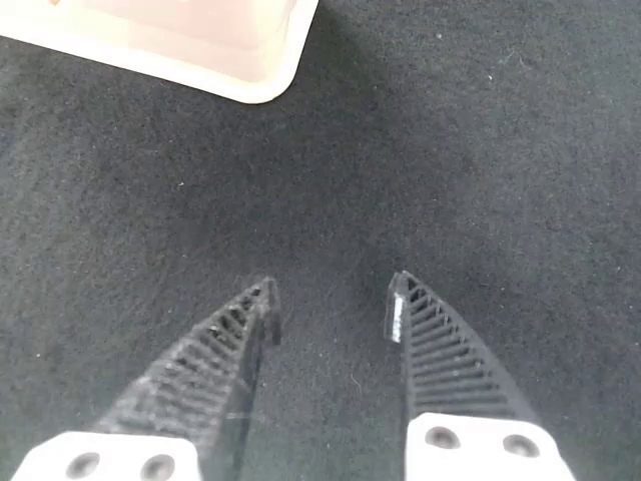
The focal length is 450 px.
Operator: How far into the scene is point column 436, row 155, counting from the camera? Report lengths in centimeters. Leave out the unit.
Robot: 19.4
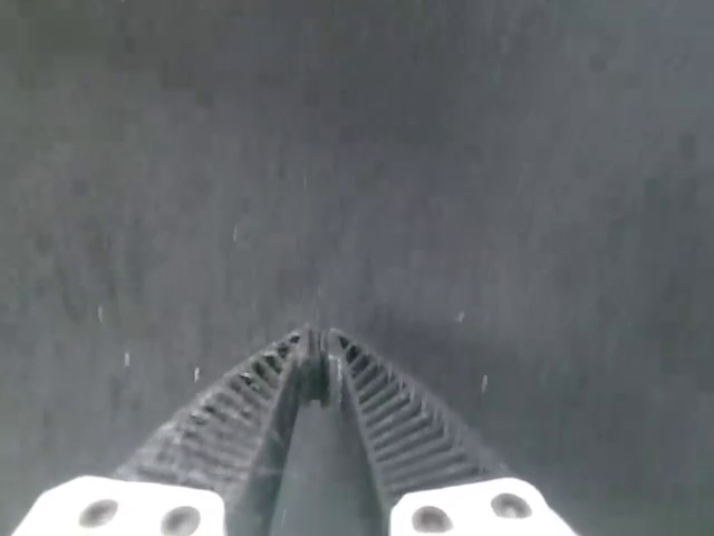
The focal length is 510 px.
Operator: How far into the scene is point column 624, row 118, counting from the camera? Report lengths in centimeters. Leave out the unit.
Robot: 17.0
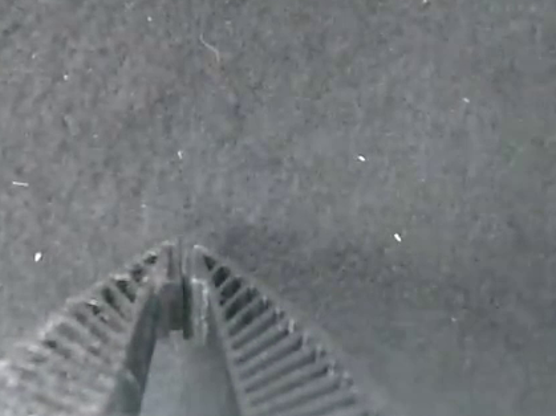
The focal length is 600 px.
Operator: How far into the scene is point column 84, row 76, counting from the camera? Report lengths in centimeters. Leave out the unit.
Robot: 14.0
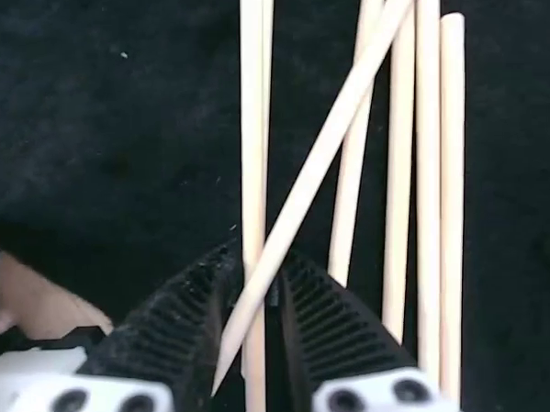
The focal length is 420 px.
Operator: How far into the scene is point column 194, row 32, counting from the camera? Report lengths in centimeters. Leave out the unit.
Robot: 11.7
